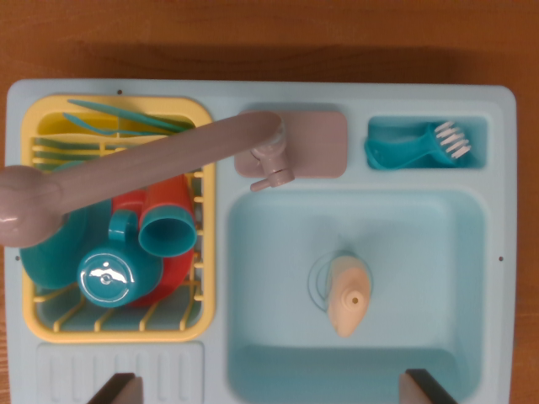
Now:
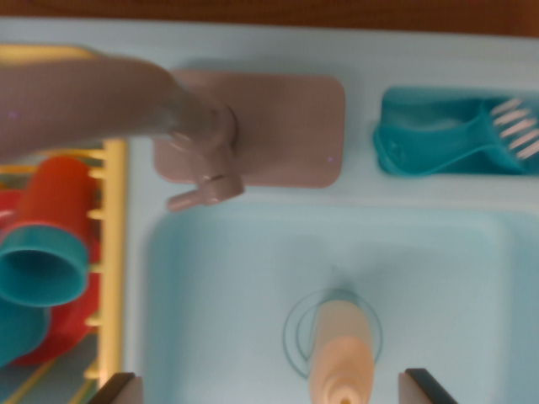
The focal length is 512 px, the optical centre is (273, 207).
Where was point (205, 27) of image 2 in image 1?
[261, 84]
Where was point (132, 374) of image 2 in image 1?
on the gripper
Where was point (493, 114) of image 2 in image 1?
[435, 131]
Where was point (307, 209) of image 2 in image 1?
[321, 197]
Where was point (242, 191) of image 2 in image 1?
[293, 178]
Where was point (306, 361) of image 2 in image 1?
[324, 300]
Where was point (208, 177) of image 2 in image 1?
[274, 170]
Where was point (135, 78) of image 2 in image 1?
[270, 121]
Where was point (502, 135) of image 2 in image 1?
[441, 144]
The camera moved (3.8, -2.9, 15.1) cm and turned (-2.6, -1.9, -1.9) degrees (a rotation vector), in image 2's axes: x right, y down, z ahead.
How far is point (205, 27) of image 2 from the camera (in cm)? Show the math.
In image 1: (261, 84)
Lens distortion: small
Corrected for the turn = (261, 84) rotated by (2.6, 1.9, 1.9) degrees = (282, 59)
Parallax in x = 282 - 205 = 77 px
Pixels from centre = 282 - 273 = 9 px
Depth = (focal length · move right - pixels from centre · move ahead) / parallax = (512 · 3.8 - 9 · 15.1) / 77 = (1945.6 - 135.9) / 77 = 1809.7 / 77 = 23.5 cm
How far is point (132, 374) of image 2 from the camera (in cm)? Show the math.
In image 1: it moves with the camera, so can't triangulate
Estimated depth ≈ 14.3 cm
